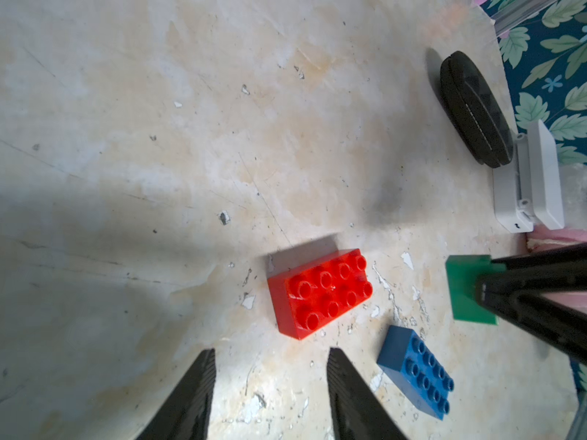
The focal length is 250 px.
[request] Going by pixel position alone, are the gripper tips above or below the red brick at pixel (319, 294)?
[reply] below
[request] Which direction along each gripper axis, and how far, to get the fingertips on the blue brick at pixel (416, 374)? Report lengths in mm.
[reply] right by 98, down by 79, forward by 45
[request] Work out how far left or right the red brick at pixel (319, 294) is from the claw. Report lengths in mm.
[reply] right by 25
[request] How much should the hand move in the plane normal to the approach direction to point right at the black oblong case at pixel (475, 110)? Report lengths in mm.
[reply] right by 246, up by 65
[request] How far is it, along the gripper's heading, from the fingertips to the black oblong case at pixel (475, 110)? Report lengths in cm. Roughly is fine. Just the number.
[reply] 26
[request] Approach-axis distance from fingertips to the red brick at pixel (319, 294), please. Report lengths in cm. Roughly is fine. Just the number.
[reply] 4
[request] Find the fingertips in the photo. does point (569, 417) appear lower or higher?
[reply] lower
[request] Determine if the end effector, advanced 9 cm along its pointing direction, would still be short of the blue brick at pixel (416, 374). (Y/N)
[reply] N
